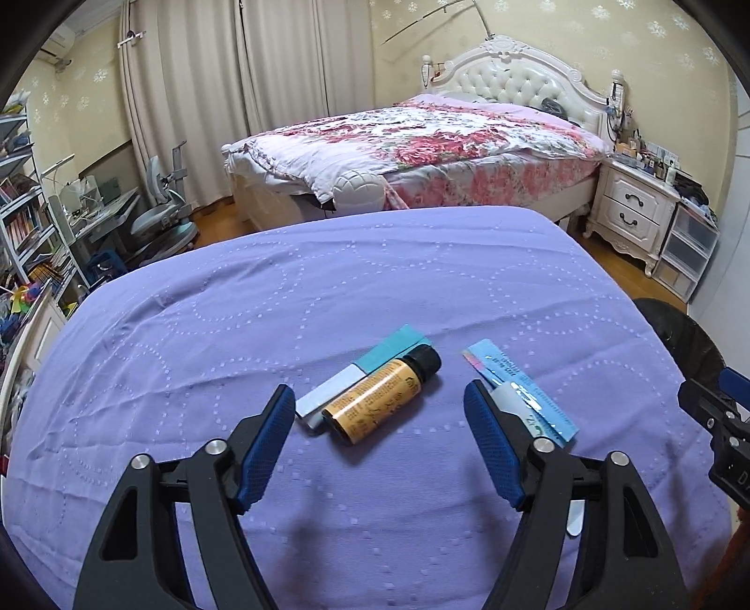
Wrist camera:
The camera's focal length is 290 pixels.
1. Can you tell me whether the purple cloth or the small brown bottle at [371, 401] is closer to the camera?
the small brown bottle
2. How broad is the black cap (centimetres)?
around 1.8 cm
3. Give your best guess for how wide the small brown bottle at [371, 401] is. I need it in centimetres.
around 2.3 cm
